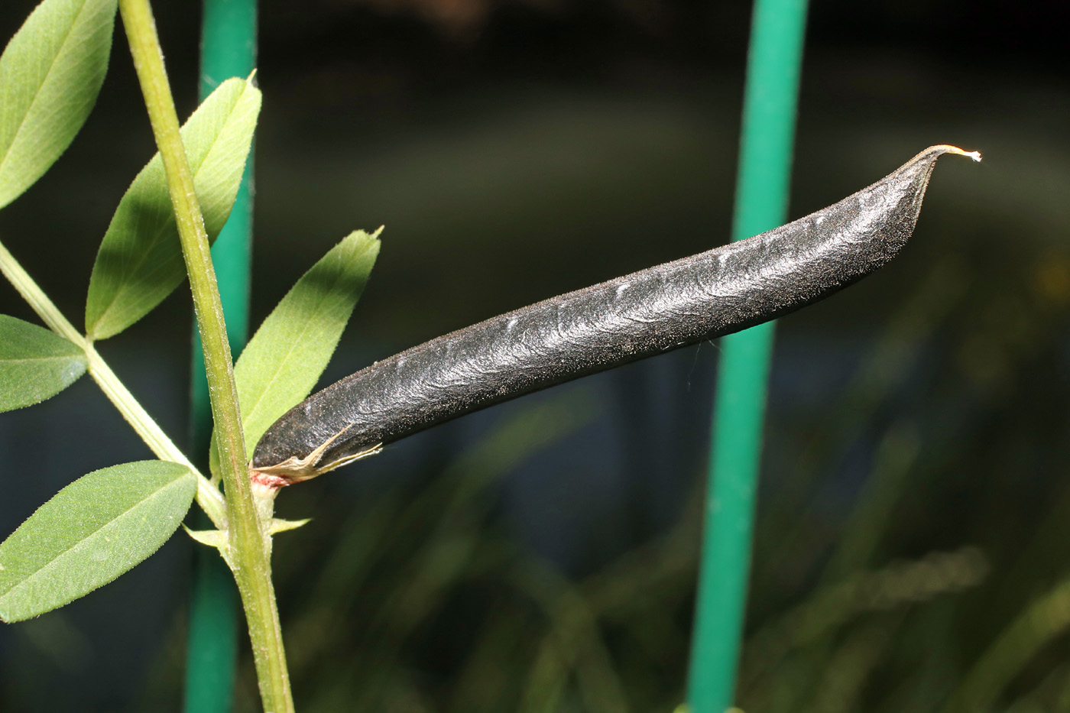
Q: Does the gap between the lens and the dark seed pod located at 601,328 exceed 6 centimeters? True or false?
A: True
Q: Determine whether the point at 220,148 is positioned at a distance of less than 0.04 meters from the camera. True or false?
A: False
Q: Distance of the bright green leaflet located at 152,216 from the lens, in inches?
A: ~3.7 inches
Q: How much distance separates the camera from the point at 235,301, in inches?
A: ~4.5 inches
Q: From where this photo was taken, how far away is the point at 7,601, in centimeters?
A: ~8.2 centimeters
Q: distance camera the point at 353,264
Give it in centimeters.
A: ~9.6 centimeters
